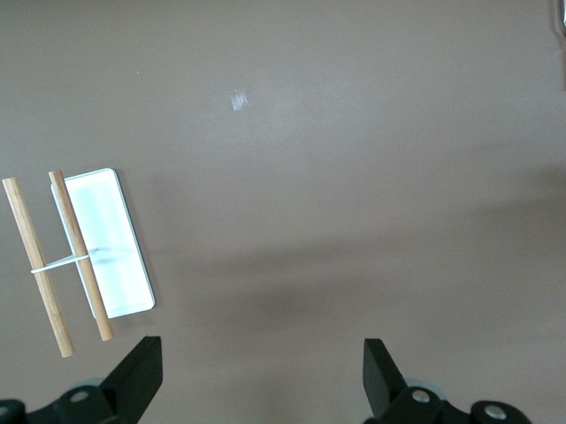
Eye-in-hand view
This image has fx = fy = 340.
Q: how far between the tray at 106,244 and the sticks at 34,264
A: 13.3 centimetres
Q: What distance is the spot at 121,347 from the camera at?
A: 59.0 centimetres
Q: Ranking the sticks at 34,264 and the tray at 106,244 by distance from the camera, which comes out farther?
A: The tray
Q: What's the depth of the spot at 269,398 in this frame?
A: 59.9 centimetres
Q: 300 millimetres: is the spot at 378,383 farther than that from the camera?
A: No
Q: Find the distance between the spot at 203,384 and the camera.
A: 59.8 centimetres
